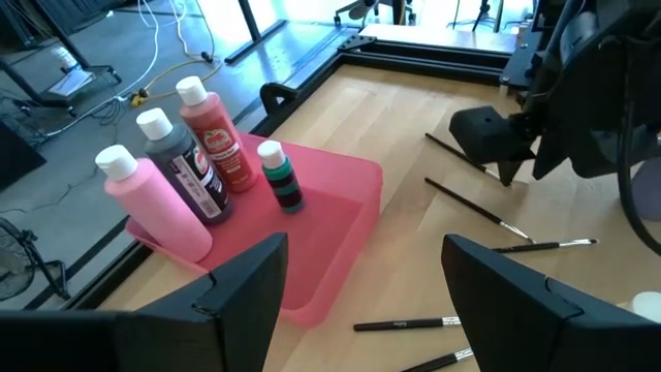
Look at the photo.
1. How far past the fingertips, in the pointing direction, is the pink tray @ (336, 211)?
about 29.4 cm
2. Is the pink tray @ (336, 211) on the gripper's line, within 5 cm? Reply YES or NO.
NO
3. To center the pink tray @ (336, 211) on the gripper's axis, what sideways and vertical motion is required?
0.8 cm left, then 11.6 cm down
